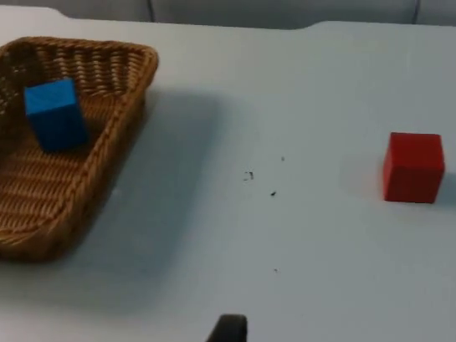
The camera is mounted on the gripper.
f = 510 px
What's the end-to-end length of the blue cube seen at (54, 114) in centimetres? No need to be exact. Digits only.
7
Estimate the distance from the camera to the red cube seen at (414, 166). Give it in centimetres. No need to be exact. Digits only.
48
